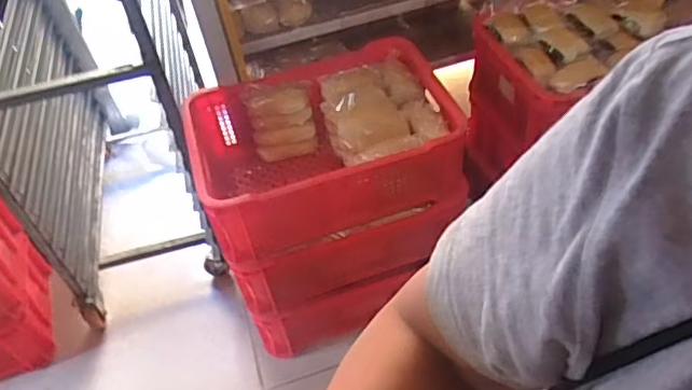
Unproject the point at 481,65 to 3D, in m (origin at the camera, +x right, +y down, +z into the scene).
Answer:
(0.306, -0.294, 1.369)

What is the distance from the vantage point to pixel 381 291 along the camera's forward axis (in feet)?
4.512

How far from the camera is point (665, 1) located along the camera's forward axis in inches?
49.09

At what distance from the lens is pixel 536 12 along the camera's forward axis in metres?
1.298

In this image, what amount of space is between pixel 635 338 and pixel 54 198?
4.711 feet

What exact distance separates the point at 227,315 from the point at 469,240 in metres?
1.262

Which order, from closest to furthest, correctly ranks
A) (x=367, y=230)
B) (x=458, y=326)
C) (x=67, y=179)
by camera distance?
(x=458, y=326) < (x=367, y=230) < (x=67, y=179)

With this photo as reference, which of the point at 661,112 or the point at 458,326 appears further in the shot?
the point at 458,326

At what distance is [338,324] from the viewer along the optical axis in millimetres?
1393

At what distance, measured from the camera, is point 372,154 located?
111.5 centimetres

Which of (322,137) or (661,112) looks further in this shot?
(322,137)

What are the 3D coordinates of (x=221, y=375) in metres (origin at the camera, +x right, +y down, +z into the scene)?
(-0.287, 0.416, 1.396)

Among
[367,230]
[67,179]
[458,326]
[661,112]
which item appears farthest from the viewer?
[67,179]

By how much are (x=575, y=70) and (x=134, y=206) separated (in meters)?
1.286

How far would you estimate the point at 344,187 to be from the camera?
3.644 ft

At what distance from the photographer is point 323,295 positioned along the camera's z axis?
1.308 m

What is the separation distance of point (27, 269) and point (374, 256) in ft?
2.960

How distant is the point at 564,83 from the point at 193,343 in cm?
100.5

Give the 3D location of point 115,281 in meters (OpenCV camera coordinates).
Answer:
(-0.590, 0.222, 1.553)

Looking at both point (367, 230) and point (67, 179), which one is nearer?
point (367, 230)

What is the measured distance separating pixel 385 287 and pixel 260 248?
35.2 cm

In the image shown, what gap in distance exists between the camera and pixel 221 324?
1465 mm

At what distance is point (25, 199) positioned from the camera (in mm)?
1292
